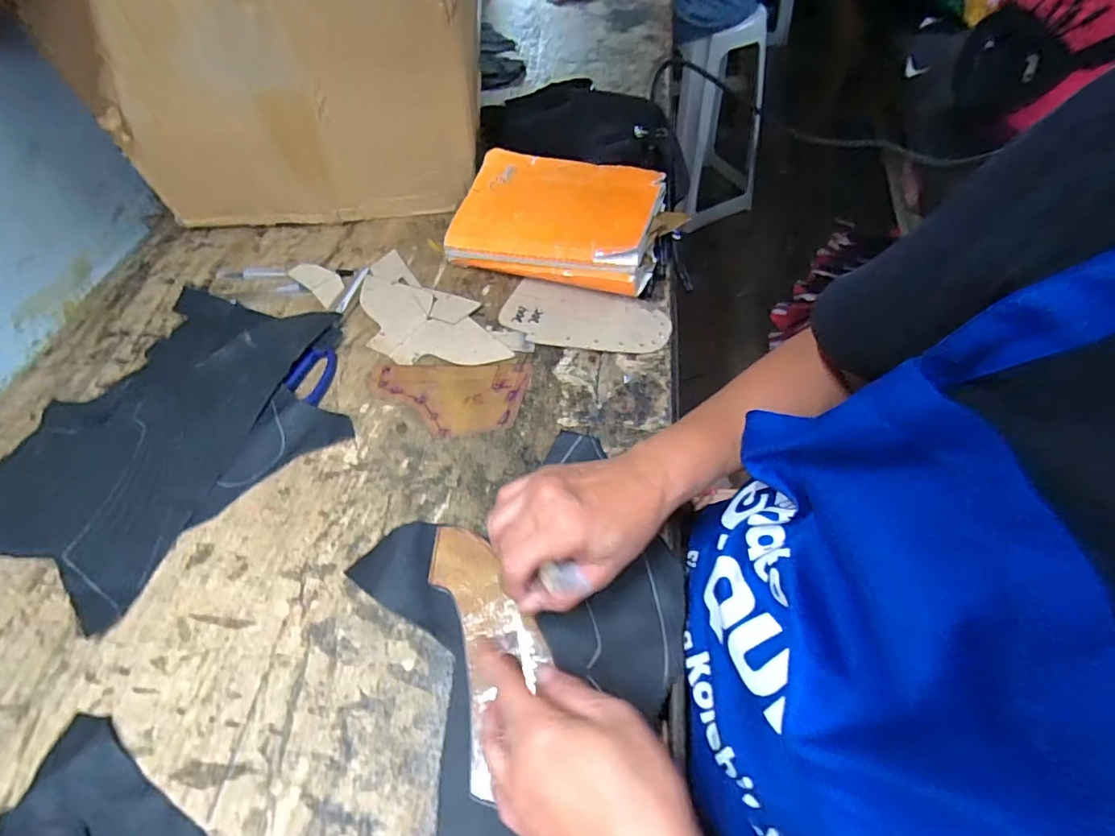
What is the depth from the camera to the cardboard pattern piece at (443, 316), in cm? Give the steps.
Opposite edges: (368, 270), (512, 357)
Real size across the view ≈ 16.4 cm
Size in pixels = √((512 − 368)² + (357 − 270)²) = 168 px
Focal length ≈ 520 px
Distance = focal length × real size ÷ size in pixels = 520 × 16.4 ÷ 168 = 50.8 cm
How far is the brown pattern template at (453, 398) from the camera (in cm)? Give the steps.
Opposite edges: (375, 385), (529, 381)
Real size across the view ≈ 13.4 cm
Size in pixels = √((529 − 375)² + (385 − 381)²) = 154 px
Distance = focal length × real size ÷ size in pixels = 520 × 13.4 ÷ 154 = 45.2 cm
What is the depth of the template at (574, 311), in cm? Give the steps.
Opposite edges: (504, 306), (670, 336)
Real size across the view ≈ 16.2 cm
Size in pixels = √((670 − 504)² + (336 − 306)²) = 169 px
Distance = focal length × real size ÷ size in pixels = 520 × 16.2 ÷ 169 = 49.8 cm
